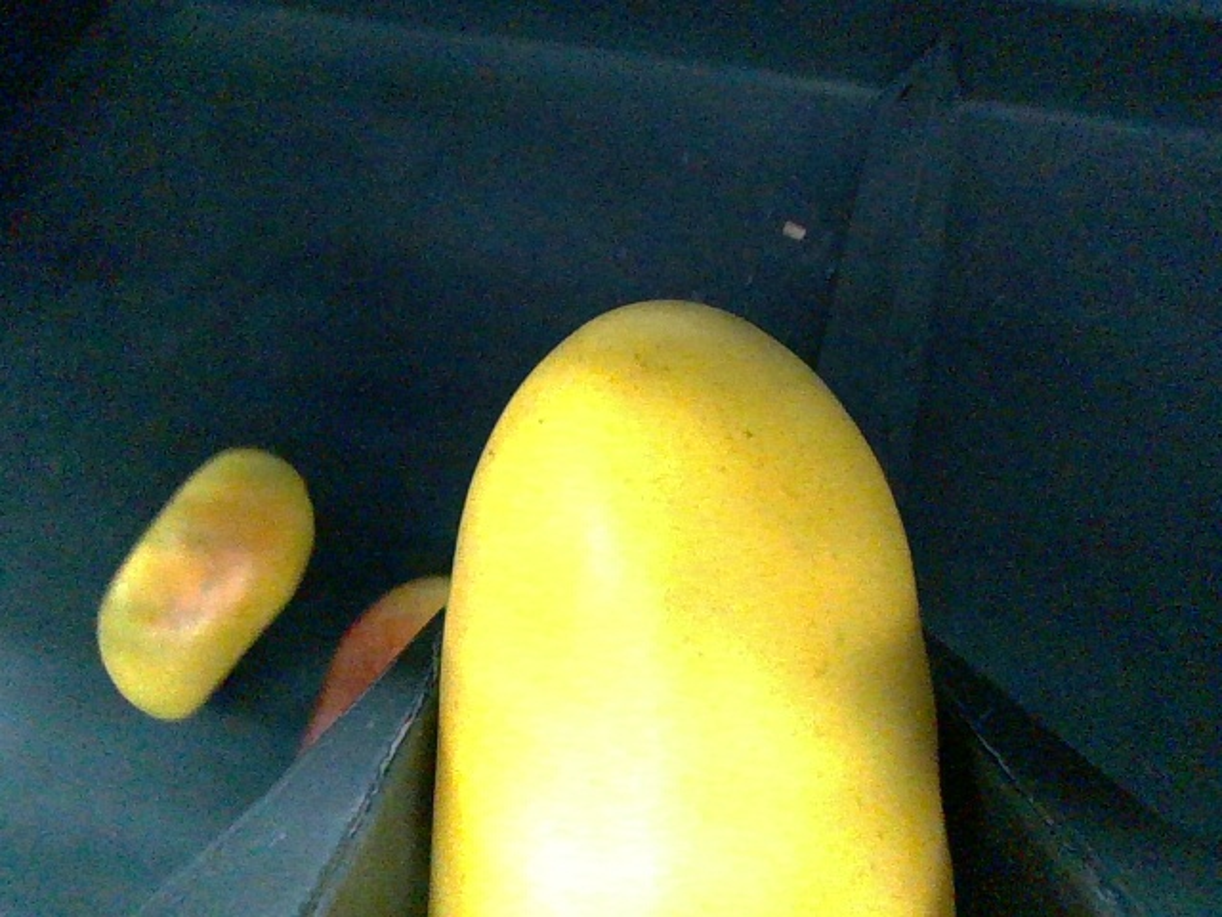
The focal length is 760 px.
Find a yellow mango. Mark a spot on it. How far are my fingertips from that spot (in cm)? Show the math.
Where the fingertips would meet: pixel (671, 638), depth ≈ 10.0 cm
Yellow mango: pixel (690, 692), depth ≈ 6.4 cm
Forward = object depth - fingertip depth = 6.4 - 10.0 = -3.6 cm
Right of the fingertips ≈ -0.1 cm
Down from the fingertips ≈ -0.3 cm
Total distance = √(forward² + right² + down²) = √((-3.6)² + (-0.1)² + (-0.3)²) = 3.6 cm
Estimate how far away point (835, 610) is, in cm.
7.0
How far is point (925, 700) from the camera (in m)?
0.078
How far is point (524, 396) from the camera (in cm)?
8.1
